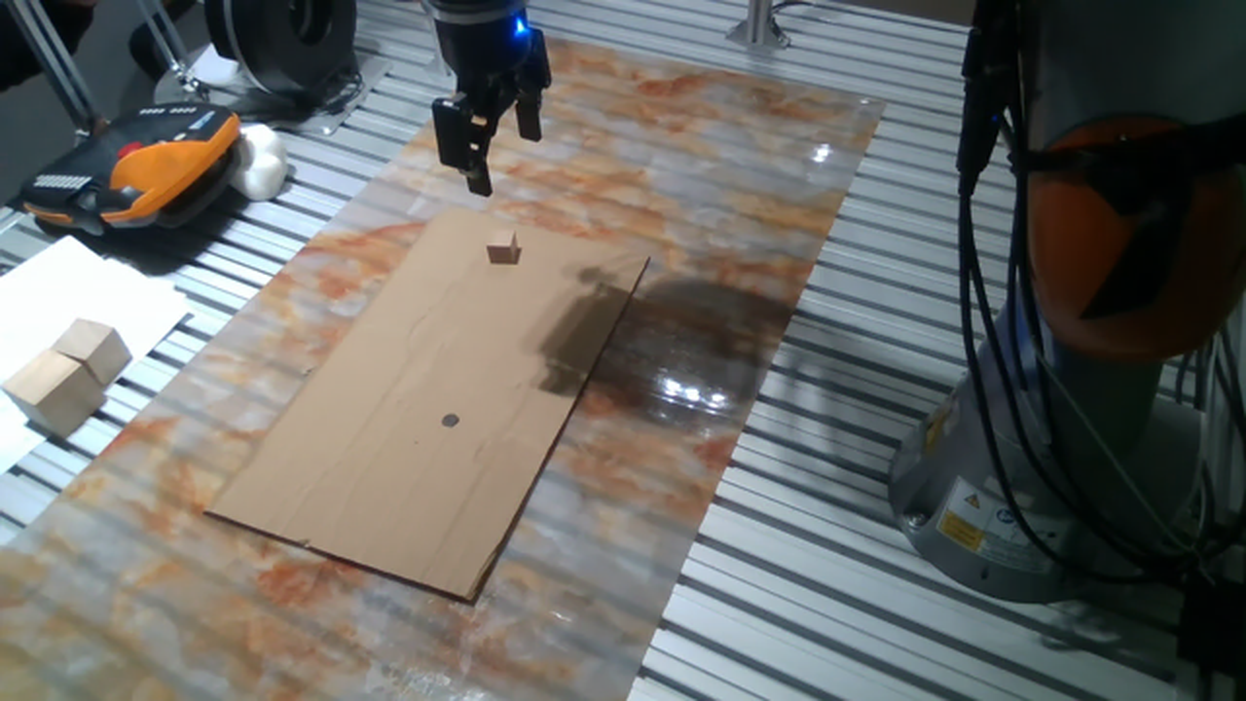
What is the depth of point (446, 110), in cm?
72.4
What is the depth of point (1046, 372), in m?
0.66
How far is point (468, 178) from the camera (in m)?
0.79
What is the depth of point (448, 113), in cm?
72.5
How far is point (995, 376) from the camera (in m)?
0.68
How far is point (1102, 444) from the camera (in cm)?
64.7
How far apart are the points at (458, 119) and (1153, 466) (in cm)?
59.8
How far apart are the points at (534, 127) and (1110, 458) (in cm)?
56.2
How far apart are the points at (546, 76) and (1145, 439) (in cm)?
57.9
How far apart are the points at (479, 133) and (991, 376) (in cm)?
46.0
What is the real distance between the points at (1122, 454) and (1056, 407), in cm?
5.7
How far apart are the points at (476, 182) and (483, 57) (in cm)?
11.4
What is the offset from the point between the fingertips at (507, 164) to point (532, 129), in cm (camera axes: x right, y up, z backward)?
2.2, 3.7, -1.5
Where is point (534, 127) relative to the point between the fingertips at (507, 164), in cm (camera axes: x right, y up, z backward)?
2.4, 3.8, -1.2
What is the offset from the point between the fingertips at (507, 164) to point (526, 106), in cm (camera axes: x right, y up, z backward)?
1.8, 5.4, 0.1
